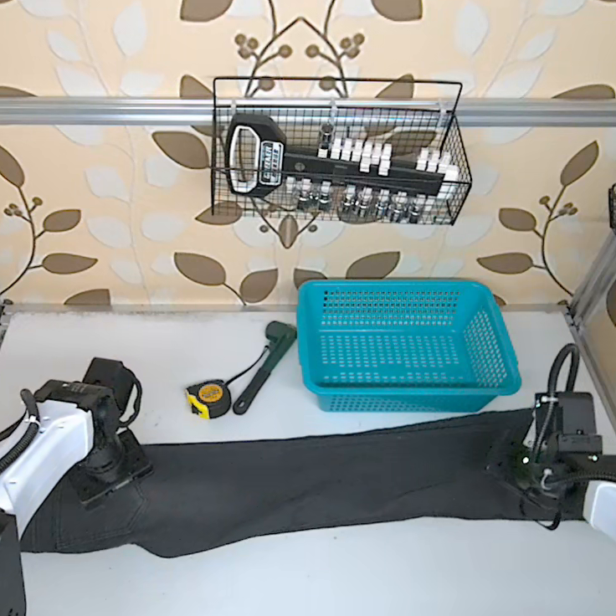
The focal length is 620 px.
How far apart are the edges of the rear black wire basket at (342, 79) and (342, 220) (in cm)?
21.4
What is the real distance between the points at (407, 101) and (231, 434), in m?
0.597
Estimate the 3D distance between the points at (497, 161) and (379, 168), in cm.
30.8
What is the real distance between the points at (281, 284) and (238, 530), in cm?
51.8
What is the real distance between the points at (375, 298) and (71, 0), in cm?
67.6
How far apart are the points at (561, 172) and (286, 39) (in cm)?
51.9
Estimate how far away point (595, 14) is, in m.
0.839
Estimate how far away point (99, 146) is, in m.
0.996
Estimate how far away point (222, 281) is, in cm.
122.0
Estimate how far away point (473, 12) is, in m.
0.844
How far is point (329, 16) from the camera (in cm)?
84.8
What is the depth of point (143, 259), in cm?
117.8
